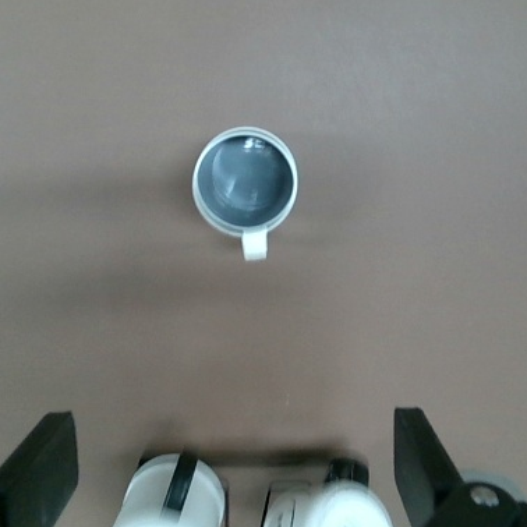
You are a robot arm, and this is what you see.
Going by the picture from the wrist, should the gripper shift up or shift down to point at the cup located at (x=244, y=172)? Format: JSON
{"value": "up"}
